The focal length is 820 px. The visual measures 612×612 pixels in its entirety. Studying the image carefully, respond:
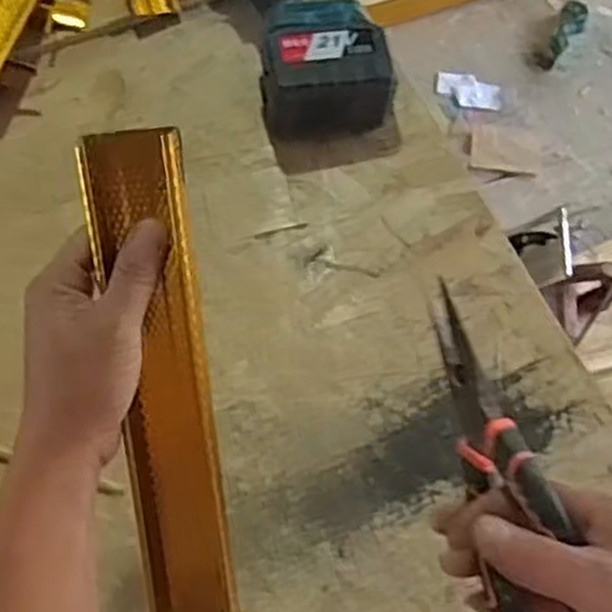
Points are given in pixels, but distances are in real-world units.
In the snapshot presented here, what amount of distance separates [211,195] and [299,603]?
34.6 cm

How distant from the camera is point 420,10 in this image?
1951 millimetres

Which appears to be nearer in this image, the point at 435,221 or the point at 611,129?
the point at 435,221

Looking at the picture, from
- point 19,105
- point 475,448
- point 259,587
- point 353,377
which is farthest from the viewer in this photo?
point 19,105

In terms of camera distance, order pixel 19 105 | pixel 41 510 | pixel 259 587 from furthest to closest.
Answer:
pixel 19 105
pixel 259 587
pixel 41 510

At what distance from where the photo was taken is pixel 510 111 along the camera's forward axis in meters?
1.78

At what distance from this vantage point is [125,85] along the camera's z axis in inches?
31.64

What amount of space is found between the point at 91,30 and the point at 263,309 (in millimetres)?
371

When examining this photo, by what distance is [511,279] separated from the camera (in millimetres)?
693

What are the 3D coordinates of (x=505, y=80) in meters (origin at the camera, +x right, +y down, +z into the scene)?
(0.449, -0.513, 1.829)

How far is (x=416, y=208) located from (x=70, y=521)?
1.437 feet

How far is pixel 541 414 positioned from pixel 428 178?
224 mm

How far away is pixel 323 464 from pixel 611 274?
93.5 cm

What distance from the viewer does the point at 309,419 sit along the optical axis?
65.5 centimetres

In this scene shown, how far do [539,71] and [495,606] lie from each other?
1.60 meters

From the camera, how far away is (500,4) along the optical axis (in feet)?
6.38

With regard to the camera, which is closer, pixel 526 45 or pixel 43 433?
pixel 43 433

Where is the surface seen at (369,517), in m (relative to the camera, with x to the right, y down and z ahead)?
(0.045, 0.151, 0.621)

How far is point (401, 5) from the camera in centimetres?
193.0

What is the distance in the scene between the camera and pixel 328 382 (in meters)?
0.67

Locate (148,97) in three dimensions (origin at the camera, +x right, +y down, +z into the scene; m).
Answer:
(-0.158, -0.210, 0.798)

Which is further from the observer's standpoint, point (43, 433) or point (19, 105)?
point (19, 105)

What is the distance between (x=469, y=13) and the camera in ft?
6.38
